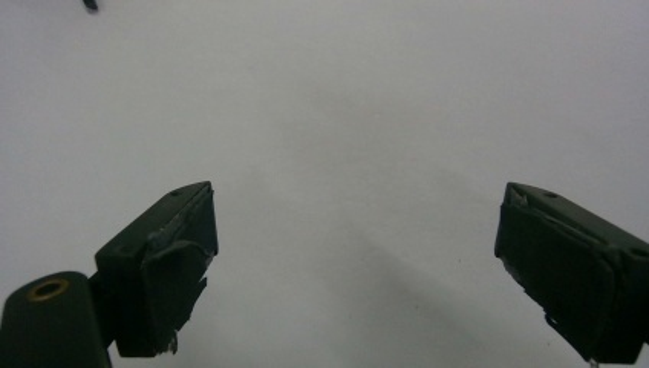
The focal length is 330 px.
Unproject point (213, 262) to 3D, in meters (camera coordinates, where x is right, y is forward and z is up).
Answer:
(-0.047, 0.142, -0.034)

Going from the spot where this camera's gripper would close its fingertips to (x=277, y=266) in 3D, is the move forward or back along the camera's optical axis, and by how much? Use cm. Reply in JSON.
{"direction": "forward", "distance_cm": 2.9}

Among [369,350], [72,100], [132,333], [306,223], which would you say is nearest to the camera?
[132,333]

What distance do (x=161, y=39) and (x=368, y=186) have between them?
16.0 cm

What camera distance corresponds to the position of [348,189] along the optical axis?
0.156 meters

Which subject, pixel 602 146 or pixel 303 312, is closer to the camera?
pixel 303 312

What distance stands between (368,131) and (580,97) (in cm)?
11.8

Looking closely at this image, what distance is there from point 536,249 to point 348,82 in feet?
0.444

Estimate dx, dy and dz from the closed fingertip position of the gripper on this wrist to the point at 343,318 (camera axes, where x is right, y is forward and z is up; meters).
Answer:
(-0.001, 0.019, -0.047)

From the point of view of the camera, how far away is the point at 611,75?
184 mm

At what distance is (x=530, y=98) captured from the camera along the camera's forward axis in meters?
0.178

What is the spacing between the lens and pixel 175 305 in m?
0.073

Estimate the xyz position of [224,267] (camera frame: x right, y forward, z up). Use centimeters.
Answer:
(-4.2, 14.1, -3.6)

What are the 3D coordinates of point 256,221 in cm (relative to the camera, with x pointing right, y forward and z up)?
(-3.0, 15.0, -1.7)

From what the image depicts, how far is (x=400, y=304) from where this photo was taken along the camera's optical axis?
13.3 cm

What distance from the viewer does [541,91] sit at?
0.590 ft

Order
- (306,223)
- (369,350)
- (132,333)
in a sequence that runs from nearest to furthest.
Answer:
1. (132,333)
2. (369,350)
3. (306,223)

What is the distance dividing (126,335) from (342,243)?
3.63 inches

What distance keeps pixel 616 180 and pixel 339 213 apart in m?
0.132

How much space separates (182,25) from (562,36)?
0.769 feet

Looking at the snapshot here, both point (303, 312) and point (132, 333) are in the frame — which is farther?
point (303, 312)

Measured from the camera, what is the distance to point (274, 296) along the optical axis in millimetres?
135

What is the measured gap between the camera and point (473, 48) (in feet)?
0.641

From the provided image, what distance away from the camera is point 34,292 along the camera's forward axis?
0.061 metres

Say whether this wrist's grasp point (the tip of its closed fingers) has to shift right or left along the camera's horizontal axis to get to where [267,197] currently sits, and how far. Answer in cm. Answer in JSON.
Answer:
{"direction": "left", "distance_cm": 3.5}

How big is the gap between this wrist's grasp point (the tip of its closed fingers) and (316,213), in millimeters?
41

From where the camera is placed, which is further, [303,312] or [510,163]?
[510,163]
